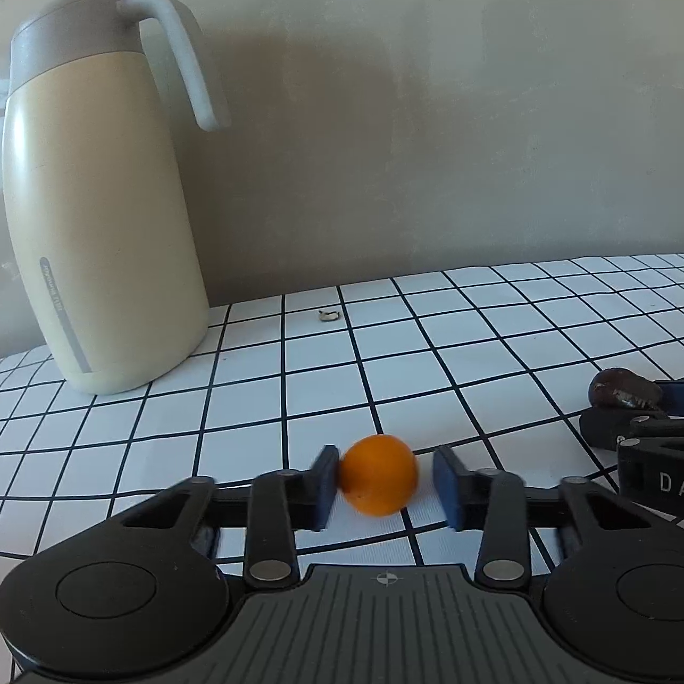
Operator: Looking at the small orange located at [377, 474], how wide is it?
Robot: roughly 0.028 m
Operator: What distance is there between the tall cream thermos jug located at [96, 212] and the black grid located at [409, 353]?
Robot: roughly 0.211 m
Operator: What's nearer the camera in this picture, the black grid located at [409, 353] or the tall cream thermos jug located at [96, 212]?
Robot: the tall cream thermos jug
